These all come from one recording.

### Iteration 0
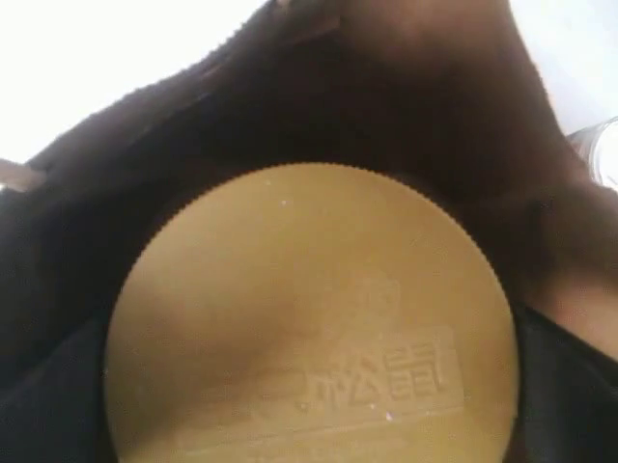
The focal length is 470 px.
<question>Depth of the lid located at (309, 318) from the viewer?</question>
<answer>Its depth is about 10.2 cm.</answer>
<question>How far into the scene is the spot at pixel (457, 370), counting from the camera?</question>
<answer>10.3 cm, roughly.</answer>
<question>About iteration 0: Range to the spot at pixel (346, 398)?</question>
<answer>That's 10.0 cm.</answer>
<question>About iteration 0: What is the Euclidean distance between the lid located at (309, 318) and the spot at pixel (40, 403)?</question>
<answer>Around 5.1 cm, point to point.</answer>

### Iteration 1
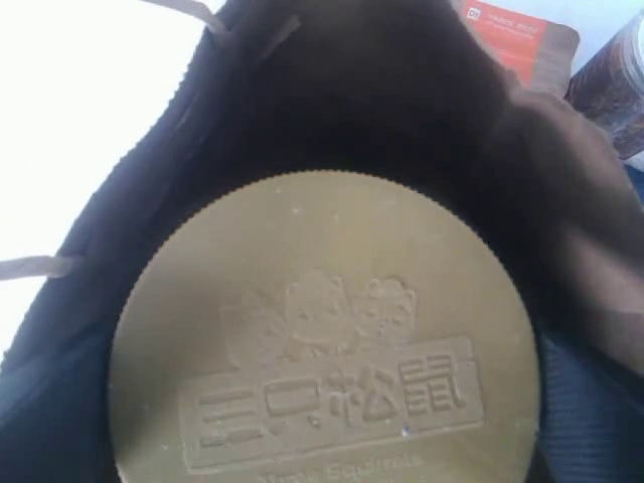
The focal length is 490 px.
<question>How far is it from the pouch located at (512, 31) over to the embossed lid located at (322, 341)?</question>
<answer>My estimate is 37.8 cm.</answer>
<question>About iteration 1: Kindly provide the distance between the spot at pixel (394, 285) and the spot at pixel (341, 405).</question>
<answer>Looks like 2.7 cm.</answer>
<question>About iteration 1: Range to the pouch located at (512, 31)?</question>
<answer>Maybe 40.0 cm.</answer>
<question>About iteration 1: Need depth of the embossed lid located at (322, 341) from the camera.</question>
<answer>It's about 10.3 cm away.</answer>
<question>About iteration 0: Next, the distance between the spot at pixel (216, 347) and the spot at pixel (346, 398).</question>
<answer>Around 2.9 cm, point to point.</answer>
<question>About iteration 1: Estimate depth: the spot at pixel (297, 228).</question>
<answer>The depth is 10.6 cm.</answer>
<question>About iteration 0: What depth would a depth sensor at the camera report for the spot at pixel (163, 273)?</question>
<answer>The depth is 10.2 cm.</answer>
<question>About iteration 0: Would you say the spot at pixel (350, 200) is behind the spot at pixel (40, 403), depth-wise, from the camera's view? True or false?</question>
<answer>True</answer>
